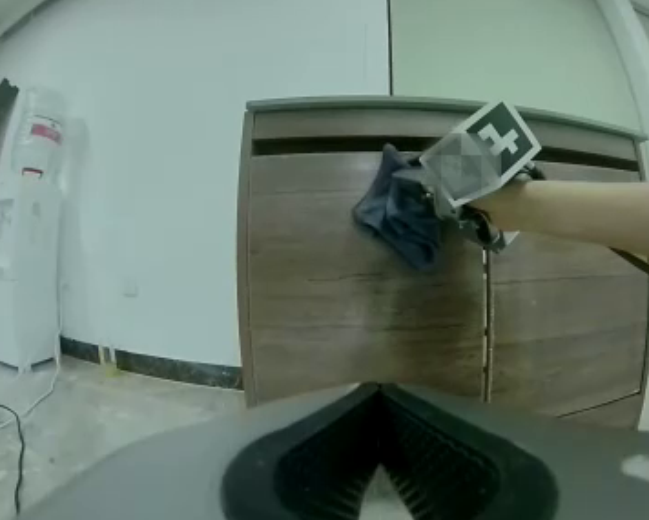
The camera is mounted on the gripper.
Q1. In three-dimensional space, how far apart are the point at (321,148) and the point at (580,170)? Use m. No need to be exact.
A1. 0.45 m

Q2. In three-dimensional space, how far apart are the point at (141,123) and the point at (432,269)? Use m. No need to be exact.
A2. 1.32 m

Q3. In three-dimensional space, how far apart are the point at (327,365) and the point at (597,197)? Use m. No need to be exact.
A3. 0.39 m

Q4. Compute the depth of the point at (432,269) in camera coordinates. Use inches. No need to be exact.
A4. 15 in

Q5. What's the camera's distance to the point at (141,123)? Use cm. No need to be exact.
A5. 104 cm

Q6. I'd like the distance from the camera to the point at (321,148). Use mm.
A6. 401 mm

